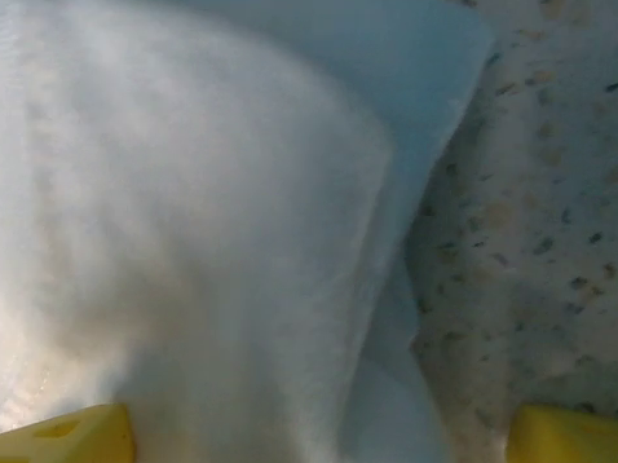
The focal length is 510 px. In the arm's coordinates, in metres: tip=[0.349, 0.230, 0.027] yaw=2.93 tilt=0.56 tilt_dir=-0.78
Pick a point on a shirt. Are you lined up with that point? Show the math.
Shirt: at (157, 223)
Going straight down, the gripper lands at: (322, 429)
Offset right in the image ≈ -0.023 m
Offset up in the image ≈ 0.039 m
Image right, in the arm's axes = (cos(yaw), sin(yaw)) = (cos(2.93), sin(2.93)) = (-0.978, 0.210)
Image up, in the arm's axes = (-sin(yaw), cos(yaw)) = (-0.210, -0.978)
Move = offset right × image right + offset up × image up = -0.023 × (-0.978, 0.210) + 0.039 × (-0.210, -0.978) = (0.014, -0.043) m
New position = tip + move = (0.349, 0.230) + (0.014, -0.043) = (0.363, 0.187) m
Length of the move = √(0.014² + (-0.043)²) = 0.045 m
Lined up (within 0.02 m)? 0.045 ≥ 0.02, so no
